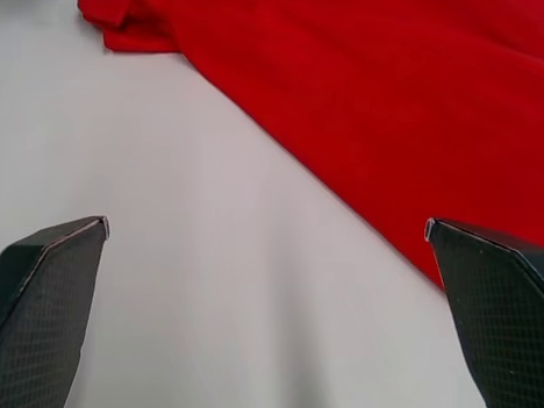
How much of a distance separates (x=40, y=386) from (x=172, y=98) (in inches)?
7.29

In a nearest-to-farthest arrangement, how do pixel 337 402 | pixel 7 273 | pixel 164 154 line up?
1. pixel 7 273
2. pixel 337 402
3. pixel 164 154

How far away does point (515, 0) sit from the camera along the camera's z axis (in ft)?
1.013

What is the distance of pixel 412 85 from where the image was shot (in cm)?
23.8

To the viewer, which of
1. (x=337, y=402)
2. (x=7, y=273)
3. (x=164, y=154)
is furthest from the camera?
(x=164, y=154)

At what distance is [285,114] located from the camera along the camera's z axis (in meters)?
0.226

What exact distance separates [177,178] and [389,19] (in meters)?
0.176

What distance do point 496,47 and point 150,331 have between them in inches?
9.62

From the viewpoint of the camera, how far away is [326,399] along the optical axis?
14.2 centimetres

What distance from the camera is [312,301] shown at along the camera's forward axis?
0.537 feet

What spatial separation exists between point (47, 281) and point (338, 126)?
0.174 metres

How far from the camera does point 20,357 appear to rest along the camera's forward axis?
0.201 feet

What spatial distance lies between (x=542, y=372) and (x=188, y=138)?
0.174 m

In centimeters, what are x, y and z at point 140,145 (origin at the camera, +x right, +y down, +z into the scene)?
(-6.2, -2.7, 20.9)

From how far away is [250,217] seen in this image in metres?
0.186

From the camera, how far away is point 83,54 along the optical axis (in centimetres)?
25.3

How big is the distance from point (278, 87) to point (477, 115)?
98mm

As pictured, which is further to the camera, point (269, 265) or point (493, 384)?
point (269, 265)

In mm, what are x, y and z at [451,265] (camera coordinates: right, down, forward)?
(36, 12, 95)

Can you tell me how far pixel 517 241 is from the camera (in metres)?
0.079

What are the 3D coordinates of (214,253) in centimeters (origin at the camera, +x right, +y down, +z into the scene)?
(-2.2, 1.9, 17.4)

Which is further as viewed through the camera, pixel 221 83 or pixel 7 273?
pixel 221 83

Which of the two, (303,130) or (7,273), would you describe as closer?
(7,273)
